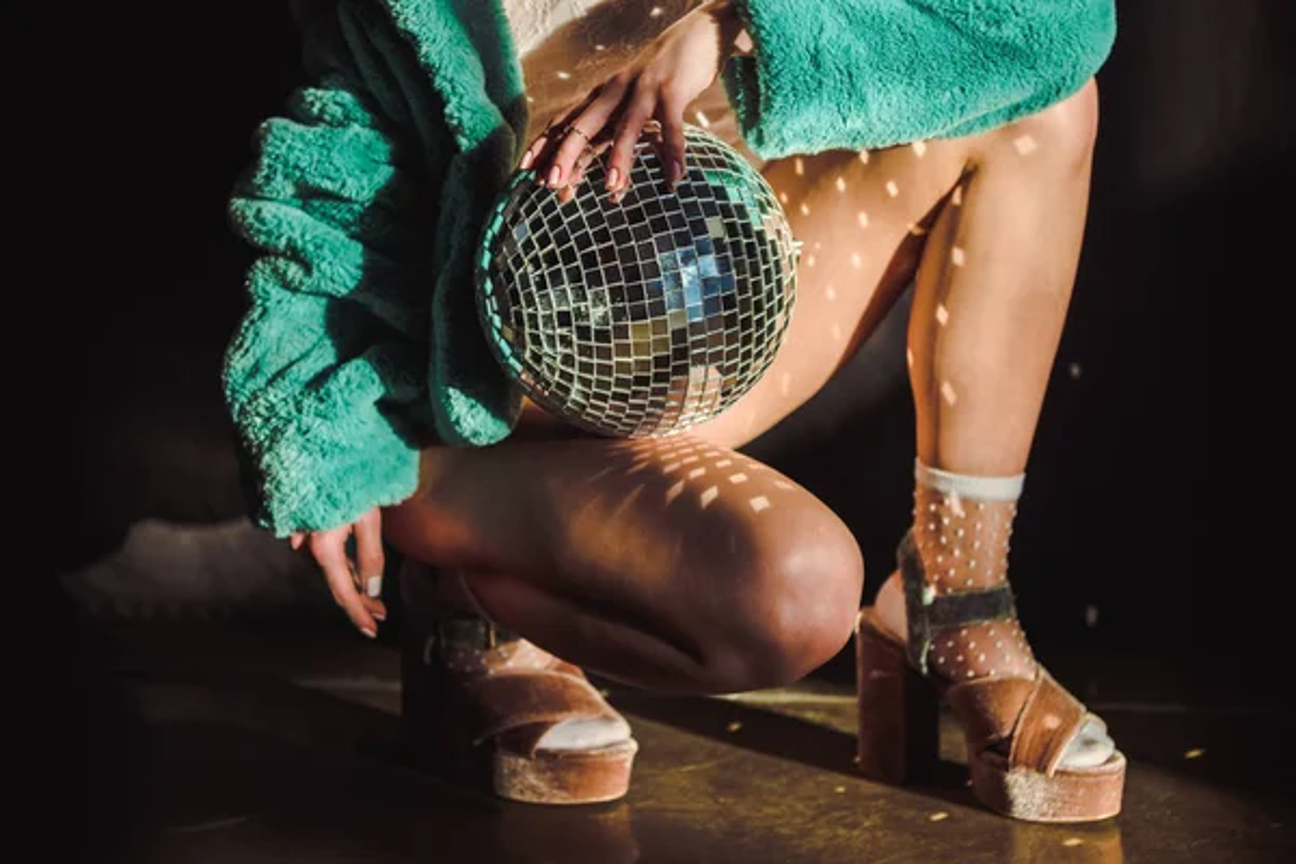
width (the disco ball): 0.6 ft
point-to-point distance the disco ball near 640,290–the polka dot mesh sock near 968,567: 1.3 ft
